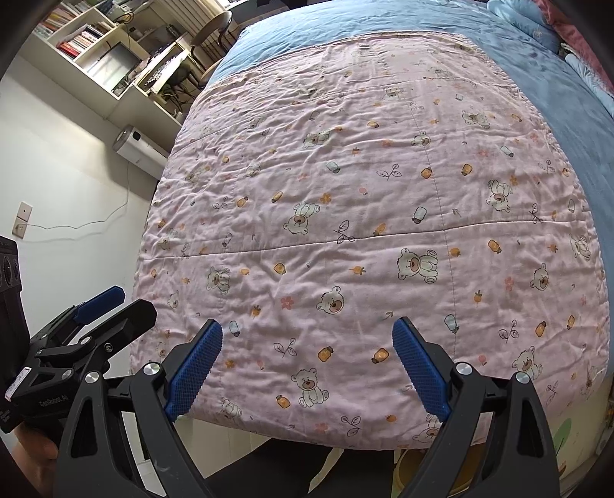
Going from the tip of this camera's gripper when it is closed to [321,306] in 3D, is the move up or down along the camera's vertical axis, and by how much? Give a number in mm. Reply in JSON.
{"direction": "down", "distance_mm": 30}

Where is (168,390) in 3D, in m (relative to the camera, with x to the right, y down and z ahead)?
(-0.052, 0.051, 0.068)

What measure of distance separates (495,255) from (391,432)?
0.905 feet

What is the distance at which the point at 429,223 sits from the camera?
29.4 centimetres

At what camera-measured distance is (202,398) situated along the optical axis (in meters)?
0.337

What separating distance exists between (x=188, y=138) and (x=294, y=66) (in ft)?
1.261

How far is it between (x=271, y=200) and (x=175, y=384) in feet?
1.167

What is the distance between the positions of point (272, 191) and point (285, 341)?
0.251 metres

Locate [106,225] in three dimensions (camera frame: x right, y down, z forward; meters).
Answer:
(-1.237, -0.199, 1.062)

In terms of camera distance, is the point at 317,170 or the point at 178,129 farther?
the point at 178,129

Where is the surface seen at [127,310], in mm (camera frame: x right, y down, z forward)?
(-100, 29, 102)

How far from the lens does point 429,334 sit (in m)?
0.256

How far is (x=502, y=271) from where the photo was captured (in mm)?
235

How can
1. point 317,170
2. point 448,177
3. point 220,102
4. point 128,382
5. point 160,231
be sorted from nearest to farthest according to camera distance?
point 128,382 → point 448,177 → point 317,170 → point 160,231 → point 220,102

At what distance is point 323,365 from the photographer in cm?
29.2

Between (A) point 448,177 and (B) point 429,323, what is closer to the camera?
(B) point 429,323

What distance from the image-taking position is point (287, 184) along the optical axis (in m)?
0.395

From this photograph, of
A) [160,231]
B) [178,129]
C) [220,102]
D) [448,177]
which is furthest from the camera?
[178,129]

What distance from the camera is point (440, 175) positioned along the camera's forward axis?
0.303 meters

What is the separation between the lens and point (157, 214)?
1.671ft

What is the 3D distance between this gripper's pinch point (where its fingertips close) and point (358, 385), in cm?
20.4

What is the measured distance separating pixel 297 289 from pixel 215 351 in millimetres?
228

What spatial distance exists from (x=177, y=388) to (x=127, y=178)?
1.735 meters

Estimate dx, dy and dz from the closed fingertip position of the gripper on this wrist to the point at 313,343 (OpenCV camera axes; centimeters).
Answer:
(0.9, 7.9, 17.5)

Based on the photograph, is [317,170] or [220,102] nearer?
[317,170]

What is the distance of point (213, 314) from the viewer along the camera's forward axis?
37.3 centimetres

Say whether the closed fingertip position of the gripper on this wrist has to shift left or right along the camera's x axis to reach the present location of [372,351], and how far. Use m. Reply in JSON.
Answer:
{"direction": "right", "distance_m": 0.085}
